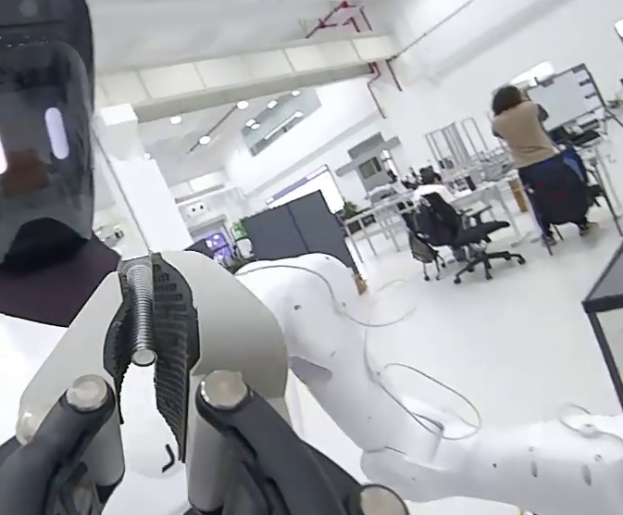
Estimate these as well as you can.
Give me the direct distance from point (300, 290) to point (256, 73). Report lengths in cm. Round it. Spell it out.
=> Six hundred forty-seven centimetres.
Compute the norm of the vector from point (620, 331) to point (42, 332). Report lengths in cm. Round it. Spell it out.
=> Ninety-four centimetres.
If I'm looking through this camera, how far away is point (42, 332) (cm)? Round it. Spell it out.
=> Twenty-seven centimetres.
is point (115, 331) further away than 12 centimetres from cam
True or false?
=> False.
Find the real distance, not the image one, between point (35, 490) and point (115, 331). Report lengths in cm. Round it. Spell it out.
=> Four centimetres.
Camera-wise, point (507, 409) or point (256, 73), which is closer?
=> Point (507, 409).
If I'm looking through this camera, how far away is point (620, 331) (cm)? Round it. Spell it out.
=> Eighty-nine centimetres.
